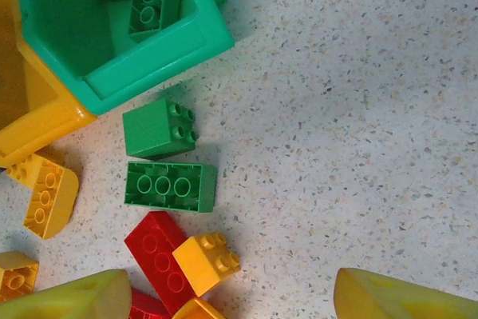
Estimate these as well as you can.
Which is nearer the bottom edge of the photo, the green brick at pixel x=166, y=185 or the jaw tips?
The jaw tips.
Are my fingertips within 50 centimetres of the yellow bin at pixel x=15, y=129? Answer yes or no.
Yes.
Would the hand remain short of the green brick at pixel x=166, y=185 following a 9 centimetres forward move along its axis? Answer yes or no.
Yes.
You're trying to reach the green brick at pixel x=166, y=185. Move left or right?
Left.
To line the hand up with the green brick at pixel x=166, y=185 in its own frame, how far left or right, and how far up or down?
4.5 centimetres left, 3.7 centimetres down.
